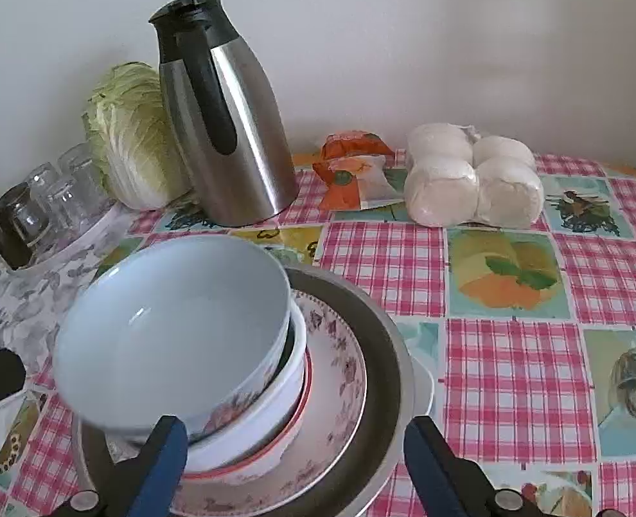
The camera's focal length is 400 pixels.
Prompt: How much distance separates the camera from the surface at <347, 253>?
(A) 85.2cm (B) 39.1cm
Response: B

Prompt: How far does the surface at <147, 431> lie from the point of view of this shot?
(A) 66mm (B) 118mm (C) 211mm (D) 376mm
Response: B

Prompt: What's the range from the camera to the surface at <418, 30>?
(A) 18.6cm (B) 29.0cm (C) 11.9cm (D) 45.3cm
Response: D

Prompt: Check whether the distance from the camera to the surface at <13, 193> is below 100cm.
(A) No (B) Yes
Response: B

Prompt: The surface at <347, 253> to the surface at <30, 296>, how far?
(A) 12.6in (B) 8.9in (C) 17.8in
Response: C

